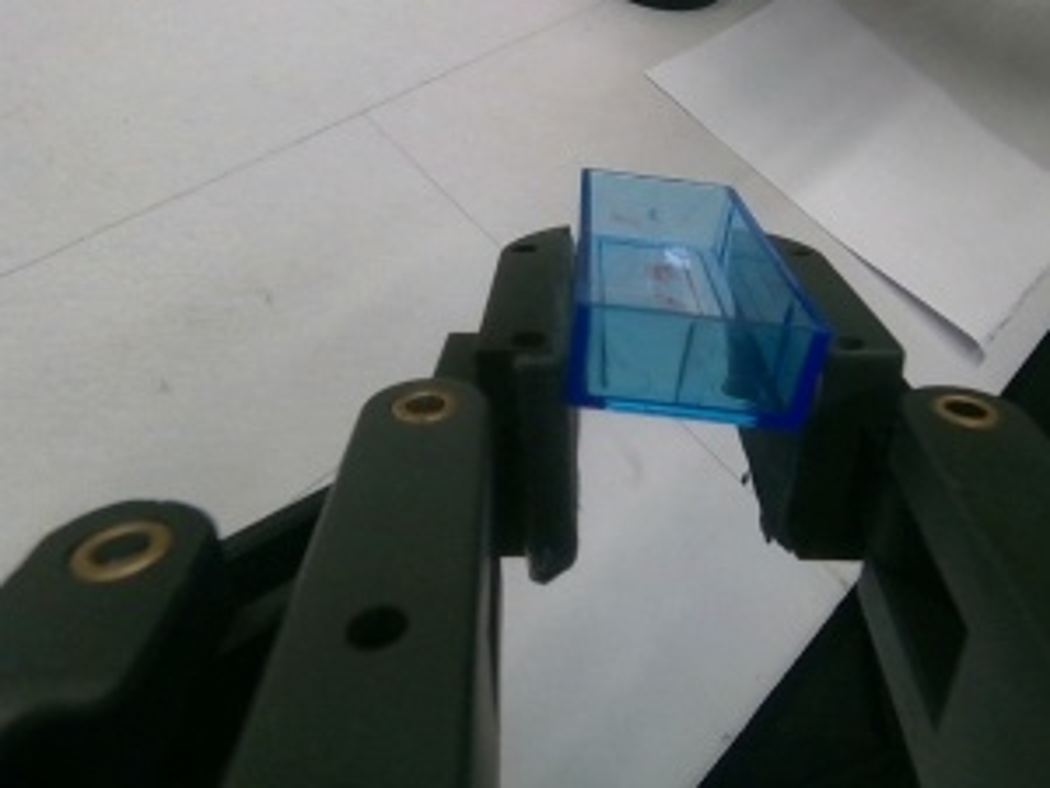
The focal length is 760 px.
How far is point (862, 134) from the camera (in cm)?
28.3
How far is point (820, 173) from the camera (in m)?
0.269
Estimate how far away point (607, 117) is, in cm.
26.0
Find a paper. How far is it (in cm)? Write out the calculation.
Position in the image: (918, 187)
Edges: (723, 36), (1039, 274)
Size in pixels = √((1039 - 723)² + (274 - 36)²) = 396 px
Physical size ≈ 14.7 cm
Distance = focal length × physical size / size in pixels = 760 × 14.7 / 396 = 28.2 cm
